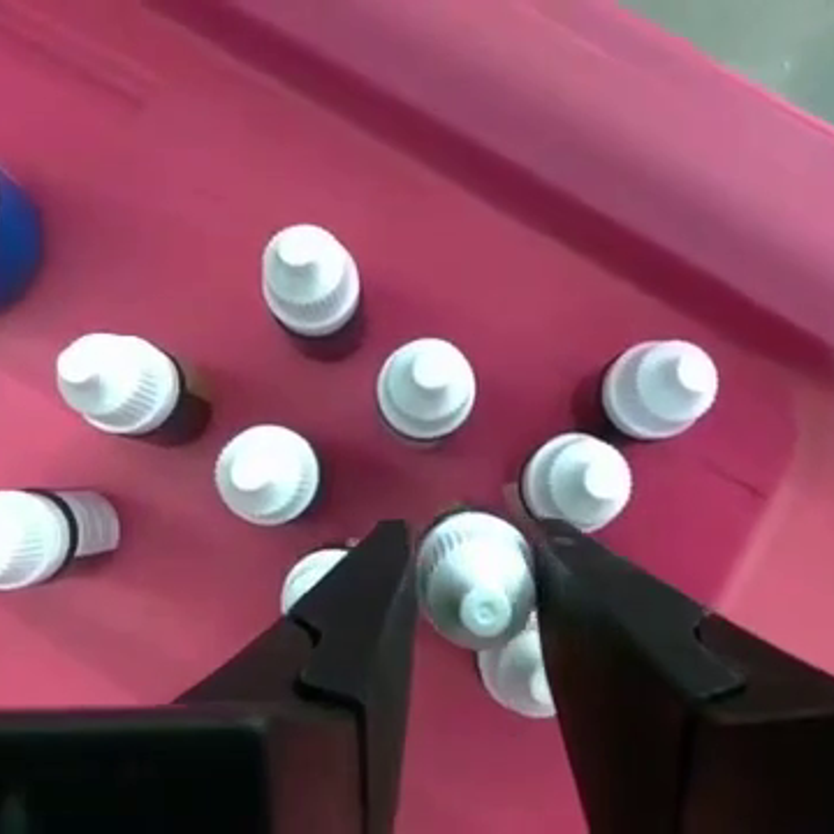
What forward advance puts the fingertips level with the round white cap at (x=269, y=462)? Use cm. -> 1.6 cm.
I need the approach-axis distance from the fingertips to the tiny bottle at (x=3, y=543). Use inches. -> 0.4 in.
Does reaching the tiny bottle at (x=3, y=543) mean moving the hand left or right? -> Left.
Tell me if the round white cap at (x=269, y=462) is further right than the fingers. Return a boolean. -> False
